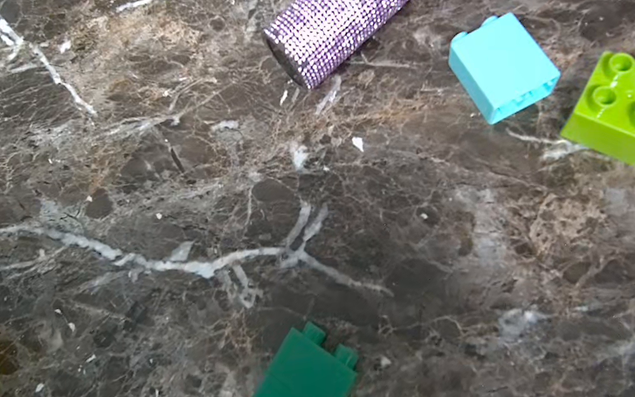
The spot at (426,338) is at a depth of 0.18 m.
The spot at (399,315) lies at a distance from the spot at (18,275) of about 0.20 m.
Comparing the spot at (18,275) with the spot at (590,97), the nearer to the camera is the spot at (590,97).
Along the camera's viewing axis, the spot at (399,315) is 0.19 m out.
